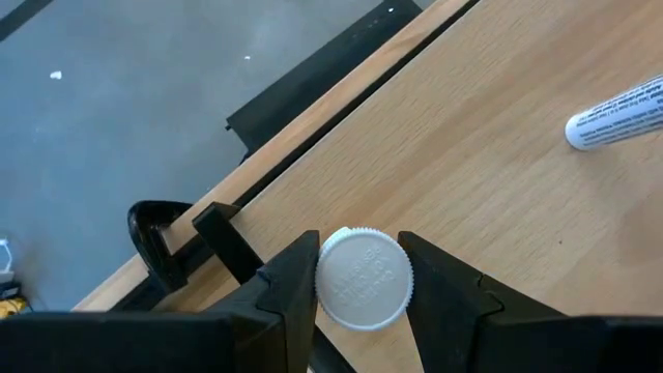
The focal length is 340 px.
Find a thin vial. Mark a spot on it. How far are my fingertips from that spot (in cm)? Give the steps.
Where the fingertips would meet: pixel (364, 247), depth ~ 11.0 cm
Thin vial: pixel (616, 114), depth ~ 12.2 cm
Forward = object depth - fingertip depth = 12.2 - 11.0 = 1.2 cm
Right of the fingertips ~ 9.4 cm
Down from the fingertips ~ -4.7 cm
Straight-line distance = sqrt(forward**2 + right**2 + down**2) = sqrt(1.2**2 + 9.4**2 + (-4.7)**2) = 10.6 cm
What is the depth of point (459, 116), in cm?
15.4
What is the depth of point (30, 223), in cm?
116.5
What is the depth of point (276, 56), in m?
1.182
